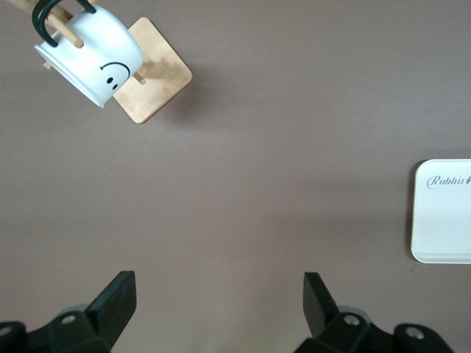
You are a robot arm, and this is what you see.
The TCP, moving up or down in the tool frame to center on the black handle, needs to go 22 centimetres up.
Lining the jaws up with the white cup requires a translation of 15 centimetres to the left and 18 centimetres up.
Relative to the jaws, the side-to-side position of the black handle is 19 centimetres to the left.
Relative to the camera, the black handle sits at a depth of 29 centimetres.
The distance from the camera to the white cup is 33 centimetres.
